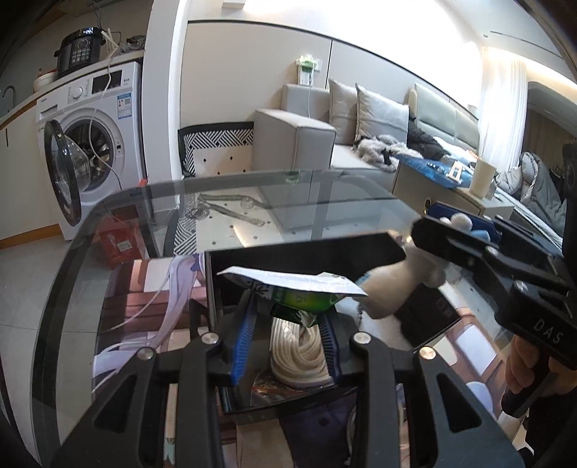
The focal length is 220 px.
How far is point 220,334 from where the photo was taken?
0.265 feet

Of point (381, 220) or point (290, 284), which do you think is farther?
point (381, 220)

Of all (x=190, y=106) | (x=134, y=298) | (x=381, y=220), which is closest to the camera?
(x=134, y=298)

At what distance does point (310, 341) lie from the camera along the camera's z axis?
16.5 cm

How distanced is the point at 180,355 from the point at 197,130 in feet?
5.025

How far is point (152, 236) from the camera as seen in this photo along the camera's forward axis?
29.0cm

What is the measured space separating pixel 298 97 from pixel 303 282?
1.518m

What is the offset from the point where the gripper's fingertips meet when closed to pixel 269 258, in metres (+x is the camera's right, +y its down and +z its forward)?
(-0.014, -0.019, 0.051)

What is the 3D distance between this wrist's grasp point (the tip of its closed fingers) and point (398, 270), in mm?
75

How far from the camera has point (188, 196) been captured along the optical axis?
413 millimetres

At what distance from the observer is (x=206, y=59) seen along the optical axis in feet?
3.298

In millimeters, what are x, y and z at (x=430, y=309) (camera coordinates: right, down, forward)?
(127, 61, 158)

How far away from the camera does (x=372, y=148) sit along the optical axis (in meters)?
1.046

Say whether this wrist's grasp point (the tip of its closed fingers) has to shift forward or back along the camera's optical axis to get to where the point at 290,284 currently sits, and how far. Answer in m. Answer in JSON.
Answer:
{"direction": "back", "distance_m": 0.040}

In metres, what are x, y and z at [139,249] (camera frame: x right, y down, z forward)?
(-0.208, 0.014, 0.262)

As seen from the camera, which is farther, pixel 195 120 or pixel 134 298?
pixel 195 120

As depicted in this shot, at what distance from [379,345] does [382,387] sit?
22 millimetres

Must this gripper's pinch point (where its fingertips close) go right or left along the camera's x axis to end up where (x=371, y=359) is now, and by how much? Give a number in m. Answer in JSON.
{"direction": "right", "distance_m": 0.030}

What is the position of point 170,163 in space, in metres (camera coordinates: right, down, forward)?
(-0.549, -0.359, 0.902)

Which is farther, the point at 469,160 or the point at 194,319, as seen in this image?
the point at 469,160

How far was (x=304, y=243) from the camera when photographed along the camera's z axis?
0.185 metres

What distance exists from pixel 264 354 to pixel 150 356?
0.126 m

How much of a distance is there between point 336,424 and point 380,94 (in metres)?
2.099

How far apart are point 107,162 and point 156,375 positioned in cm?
109.8

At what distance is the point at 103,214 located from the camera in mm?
320

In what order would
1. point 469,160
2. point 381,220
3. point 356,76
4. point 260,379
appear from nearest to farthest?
1. point 260,379
2. point 381,220
3. point 356,76
4. point 469,160

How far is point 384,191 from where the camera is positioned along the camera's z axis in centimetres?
52.0
